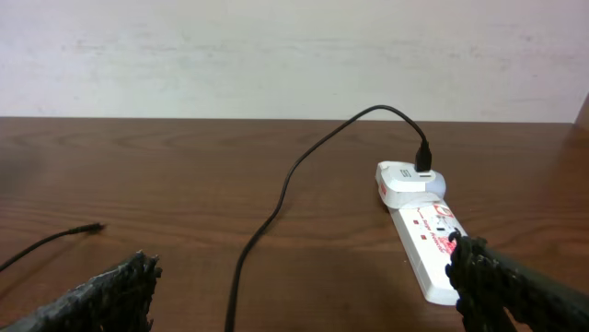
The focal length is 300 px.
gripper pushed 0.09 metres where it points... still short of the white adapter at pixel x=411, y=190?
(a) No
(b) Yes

(b)

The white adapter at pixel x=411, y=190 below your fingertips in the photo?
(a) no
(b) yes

(a)

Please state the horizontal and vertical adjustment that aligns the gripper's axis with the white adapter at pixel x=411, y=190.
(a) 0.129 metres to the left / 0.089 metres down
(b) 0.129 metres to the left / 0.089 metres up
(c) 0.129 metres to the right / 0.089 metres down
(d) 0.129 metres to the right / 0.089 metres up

(c)

